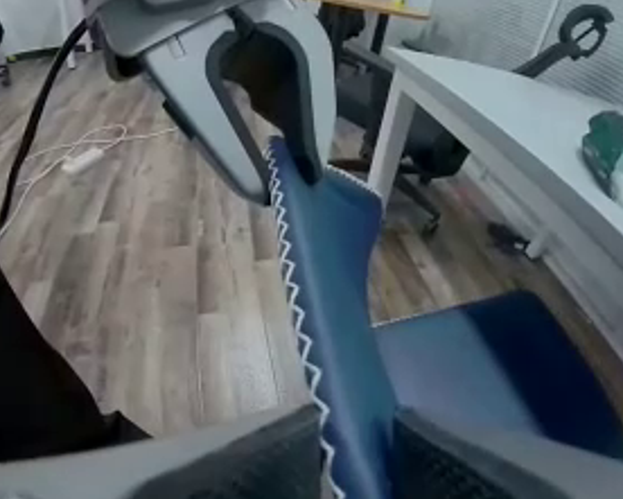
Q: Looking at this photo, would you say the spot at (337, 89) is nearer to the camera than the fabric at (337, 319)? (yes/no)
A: no
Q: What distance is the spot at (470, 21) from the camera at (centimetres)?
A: 167.1 cm
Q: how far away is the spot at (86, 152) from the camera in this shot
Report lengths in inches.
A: 61.2 in
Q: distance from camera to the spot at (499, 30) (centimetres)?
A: 147.0 cm
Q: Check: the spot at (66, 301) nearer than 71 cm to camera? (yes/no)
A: no
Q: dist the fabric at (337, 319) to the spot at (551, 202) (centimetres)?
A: 36.6 cm
